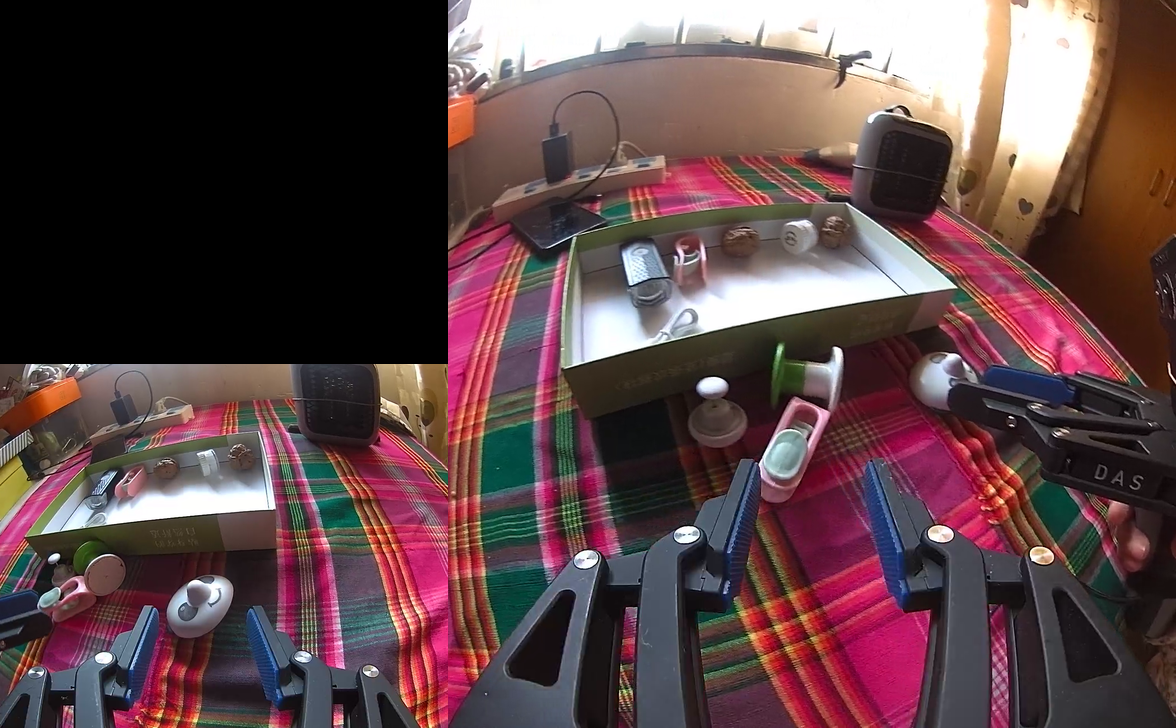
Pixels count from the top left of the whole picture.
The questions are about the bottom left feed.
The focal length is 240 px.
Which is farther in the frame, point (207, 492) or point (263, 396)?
point (263, 396)

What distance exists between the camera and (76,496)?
263 millimetres

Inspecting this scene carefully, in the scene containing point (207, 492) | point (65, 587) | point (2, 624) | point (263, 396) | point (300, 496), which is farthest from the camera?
point (263, 396)

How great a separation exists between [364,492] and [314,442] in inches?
4.90

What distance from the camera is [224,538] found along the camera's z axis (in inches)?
6.36

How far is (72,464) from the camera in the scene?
42.2cm

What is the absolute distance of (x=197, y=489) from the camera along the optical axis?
0.237 metres

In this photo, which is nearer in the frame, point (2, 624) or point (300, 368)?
point (2, 624)

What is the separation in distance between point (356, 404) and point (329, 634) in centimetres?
26.2

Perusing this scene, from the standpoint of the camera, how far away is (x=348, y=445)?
10.50 inches

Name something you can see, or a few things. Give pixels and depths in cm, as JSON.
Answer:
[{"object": "open green box", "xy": [179, 536], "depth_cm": 16.4}, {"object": "small grey heater", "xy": [336, 396], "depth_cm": 22.4}, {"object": "white oval gadget", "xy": [201, 605], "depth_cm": 12.2}, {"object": "plaid tablecloth", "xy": [376, 533], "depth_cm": 16.3}]

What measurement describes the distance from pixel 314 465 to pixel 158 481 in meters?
0.181

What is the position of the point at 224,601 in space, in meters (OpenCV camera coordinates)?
(0.000, 0.030, 0.124)

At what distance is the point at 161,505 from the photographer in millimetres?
229

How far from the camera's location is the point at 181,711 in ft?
0.333

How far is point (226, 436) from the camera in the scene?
9.72 inches

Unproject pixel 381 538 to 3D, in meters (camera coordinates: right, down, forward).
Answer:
(0.126, -0.007, 0.159)

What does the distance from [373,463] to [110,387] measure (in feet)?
2.184
